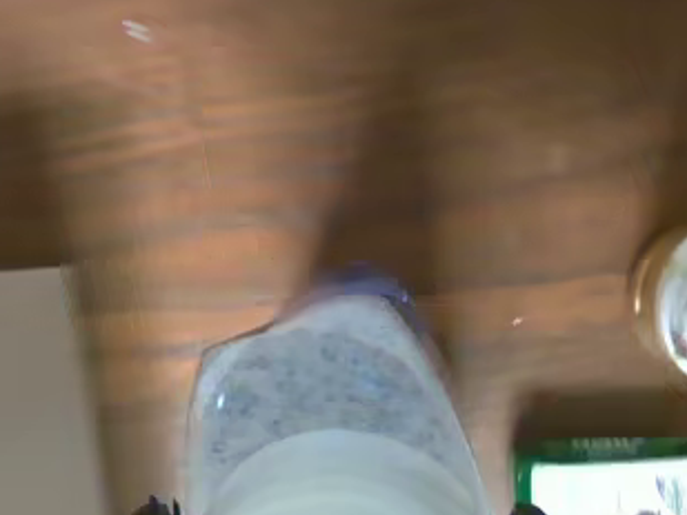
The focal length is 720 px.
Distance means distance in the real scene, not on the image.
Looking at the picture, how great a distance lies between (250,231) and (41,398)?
0.078 meters

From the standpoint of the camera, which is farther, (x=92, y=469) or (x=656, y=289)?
(x=92, y=469)

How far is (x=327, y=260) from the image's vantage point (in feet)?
0.739

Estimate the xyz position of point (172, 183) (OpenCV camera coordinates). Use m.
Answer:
(-0.054, -0.023, 0.228)

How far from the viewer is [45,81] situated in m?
0.230

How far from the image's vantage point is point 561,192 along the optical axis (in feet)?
0.726

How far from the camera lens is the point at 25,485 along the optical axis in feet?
0.586

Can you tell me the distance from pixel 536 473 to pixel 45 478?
134mm

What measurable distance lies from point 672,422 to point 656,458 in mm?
29

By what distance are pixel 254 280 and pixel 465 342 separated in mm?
69

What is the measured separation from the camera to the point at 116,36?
228 millimetres

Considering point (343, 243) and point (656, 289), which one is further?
point (343, 243)

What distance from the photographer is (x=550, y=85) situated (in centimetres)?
22.1

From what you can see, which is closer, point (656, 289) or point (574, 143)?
point (656, 289)

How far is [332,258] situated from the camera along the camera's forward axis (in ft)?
0.739

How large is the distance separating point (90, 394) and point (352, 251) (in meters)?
0.096

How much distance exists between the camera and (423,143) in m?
0.223

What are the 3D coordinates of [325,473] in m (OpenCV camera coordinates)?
(-0.002, 0.025, 0.083)

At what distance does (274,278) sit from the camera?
8.92 inches

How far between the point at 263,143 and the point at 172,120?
3.0 centimetres

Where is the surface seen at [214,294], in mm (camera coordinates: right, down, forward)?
(-41, 12, 228)
